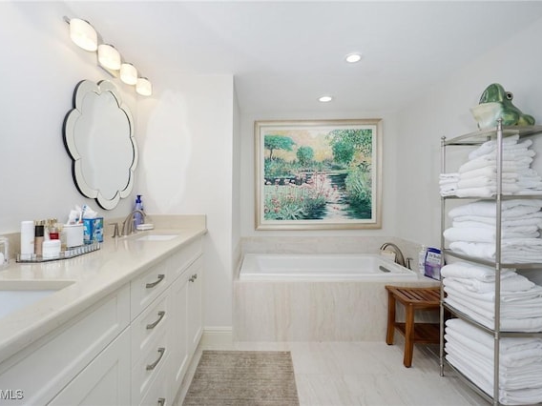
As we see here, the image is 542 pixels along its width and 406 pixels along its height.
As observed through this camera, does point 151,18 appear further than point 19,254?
Yes

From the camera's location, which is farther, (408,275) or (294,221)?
(294,221)

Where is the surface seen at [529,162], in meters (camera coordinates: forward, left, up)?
(1.50, -1.45, 0.23)

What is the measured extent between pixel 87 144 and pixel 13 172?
1.64 ft

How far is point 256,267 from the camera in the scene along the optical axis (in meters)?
2.80

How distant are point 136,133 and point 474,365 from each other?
9.36 ft

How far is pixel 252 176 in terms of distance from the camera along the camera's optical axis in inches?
121

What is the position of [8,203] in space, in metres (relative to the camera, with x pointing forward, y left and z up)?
(1.07, 1.14, 0.00)

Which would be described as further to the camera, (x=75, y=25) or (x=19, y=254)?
(x=75, y=25)

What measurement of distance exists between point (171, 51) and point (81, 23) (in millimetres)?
555

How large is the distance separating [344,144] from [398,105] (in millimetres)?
690

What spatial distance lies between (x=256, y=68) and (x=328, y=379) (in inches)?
92.0

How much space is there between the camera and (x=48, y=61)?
4.20ft

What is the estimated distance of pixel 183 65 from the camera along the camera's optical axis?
200 centimetres

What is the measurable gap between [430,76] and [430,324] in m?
2.08

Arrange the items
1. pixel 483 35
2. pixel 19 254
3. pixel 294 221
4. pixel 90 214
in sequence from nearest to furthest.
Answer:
pixel 19 254, pixel 90 214, pixel 483 35, pixel 294 221

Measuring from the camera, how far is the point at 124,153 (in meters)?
1.95

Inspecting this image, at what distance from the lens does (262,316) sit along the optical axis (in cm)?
221

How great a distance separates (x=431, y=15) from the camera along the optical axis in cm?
148

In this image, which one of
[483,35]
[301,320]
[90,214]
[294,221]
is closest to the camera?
[90,214]

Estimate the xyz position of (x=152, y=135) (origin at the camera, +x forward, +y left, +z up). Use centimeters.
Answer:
(216, 102, 57)

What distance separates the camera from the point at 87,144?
1550 mm

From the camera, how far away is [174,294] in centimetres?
140
